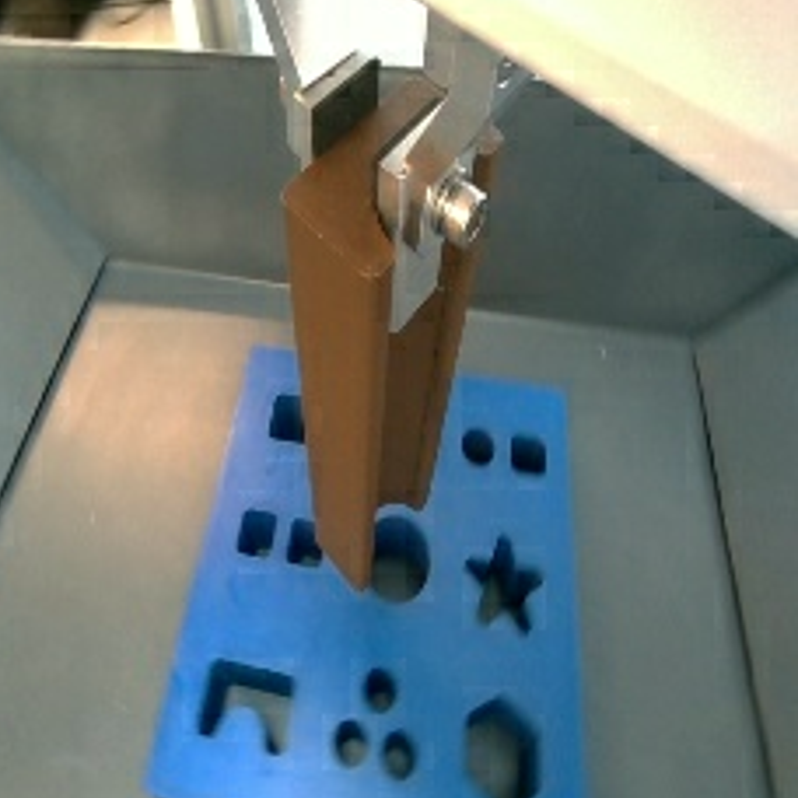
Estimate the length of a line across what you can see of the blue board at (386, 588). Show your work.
True span ≈ 22.7 cm
Edge pixels: (194, 588), (572, 588)
Apparent span = 572 - 194 = 378 px
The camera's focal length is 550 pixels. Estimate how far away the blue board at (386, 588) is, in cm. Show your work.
Depth = focal length * true span / apparent span = 550 * 22.7 / 378 = 33.0 cm
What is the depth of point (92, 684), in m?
0.359
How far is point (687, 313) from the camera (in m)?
0.440
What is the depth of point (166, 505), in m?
0.414
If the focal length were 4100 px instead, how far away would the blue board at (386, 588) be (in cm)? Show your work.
Depth = focal length * true span / apparent span = 4100 * 22.7 / 378 = 246.2 cm
